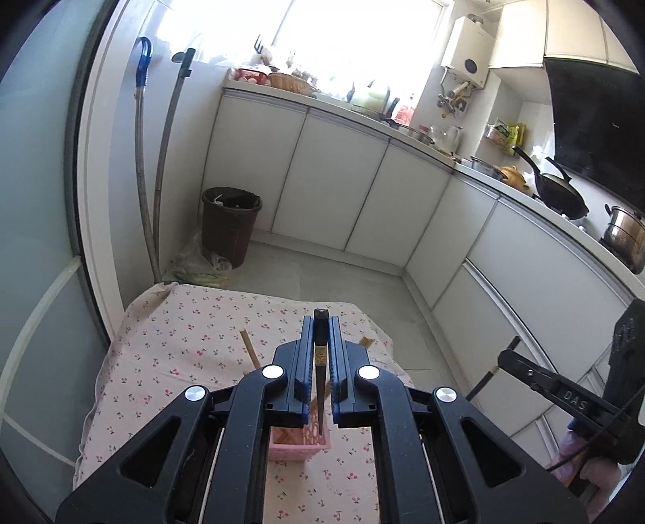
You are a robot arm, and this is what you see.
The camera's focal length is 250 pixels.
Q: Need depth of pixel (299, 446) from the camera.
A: It's roughly 23.8 centimeters from the lens.
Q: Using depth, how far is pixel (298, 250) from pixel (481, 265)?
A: Just about 92.0 centimeters.
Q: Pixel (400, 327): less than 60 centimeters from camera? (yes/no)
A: no
